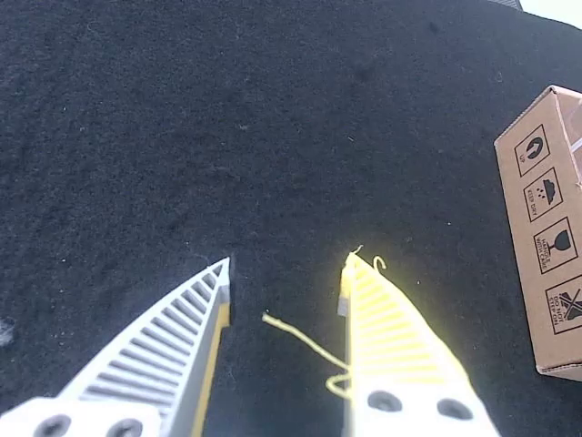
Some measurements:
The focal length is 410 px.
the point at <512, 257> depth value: 23.8cm
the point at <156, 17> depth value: 27.5cm
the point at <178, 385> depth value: 8.4cm
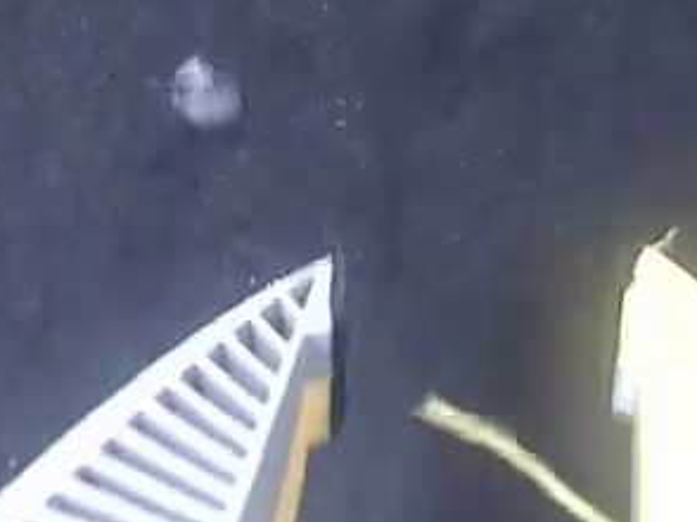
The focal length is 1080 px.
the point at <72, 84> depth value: 18.8cm
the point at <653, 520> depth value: 9.0cm
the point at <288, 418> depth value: 11.0cm
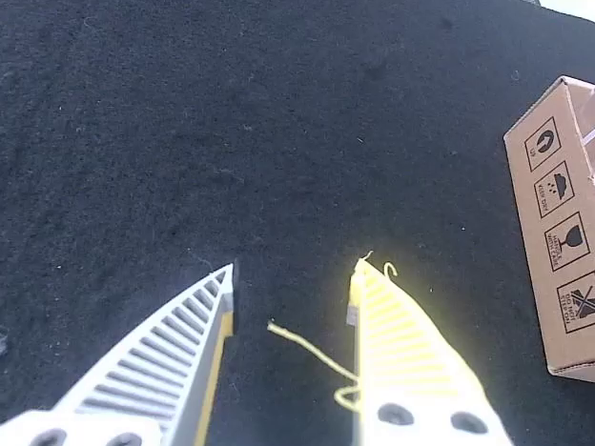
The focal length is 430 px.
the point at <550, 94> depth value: 25.1cm
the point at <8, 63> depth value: 22.6cm
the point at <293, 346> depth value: 18.9cm
